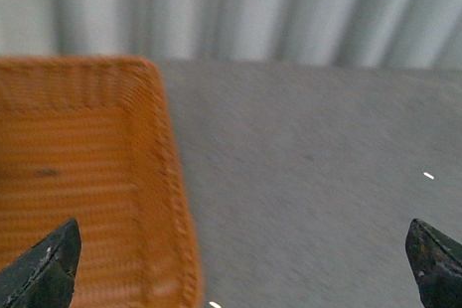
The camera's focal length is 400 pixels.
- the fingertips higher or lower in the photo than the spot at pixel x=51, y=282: higher
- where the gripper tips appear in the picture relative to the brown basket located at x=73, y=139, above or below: below
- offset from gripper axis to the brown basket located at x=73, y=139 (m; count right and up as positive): -0.15, -0.15
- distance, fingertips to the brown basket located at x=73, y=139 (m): 0.37
